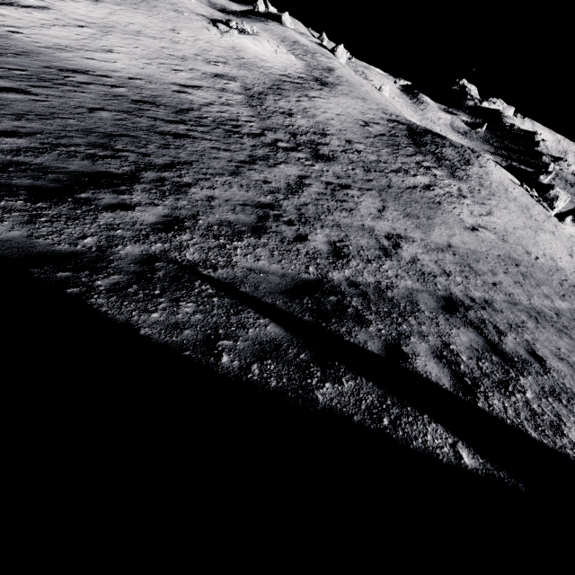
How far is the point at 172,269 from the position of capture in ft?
15.2

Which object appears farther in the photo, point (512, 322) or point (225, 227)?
point (512, 322)

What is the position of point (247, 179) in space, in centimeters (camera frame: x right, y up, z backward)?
(-141, 381, -1012)

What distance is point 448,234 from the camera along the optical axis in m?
12.9

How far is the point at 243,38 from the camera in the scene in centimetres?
3341

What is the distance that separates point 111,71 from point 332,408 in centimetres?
2252

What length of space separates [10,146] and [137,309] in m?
6.96

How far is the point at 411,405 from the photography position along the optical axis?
11.0 ft

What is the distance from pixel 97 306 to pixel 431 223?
45.3 feet

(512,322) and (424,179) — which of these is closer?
(512,322)

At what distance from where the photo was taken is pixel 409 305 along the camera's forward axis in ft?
20.4

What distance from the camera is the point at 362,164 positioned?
60.4 feet

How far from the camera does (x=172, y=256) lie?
502 centimetres

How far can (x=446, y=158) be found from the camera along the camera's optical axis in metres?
25.7

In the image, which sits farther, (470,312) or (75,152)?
(75,152)

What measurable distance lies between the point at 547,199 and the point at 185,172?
3512cm

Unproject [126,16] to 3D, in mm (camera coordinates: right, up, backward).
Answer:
(-14041, 23584, -25031)

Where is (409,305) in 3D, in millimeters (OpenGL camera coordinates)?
(2627, -397, -6203)

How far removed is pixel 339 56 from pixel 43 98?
71.6 meters

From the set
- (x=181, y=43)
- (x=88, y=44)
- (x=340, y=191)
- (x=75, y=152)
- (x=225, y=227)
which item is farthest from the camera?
(x=181, y=43)

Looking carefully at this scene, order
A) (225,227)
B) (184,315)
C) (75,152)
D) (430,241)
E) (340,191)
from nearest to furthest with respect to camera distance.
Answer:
(184,315) → (225,227) → (75,152) → (430,241) → (340,191)

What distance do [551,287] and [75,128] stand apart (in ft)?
62.2

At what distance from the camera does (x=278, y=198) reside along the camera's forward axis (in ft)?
31.7
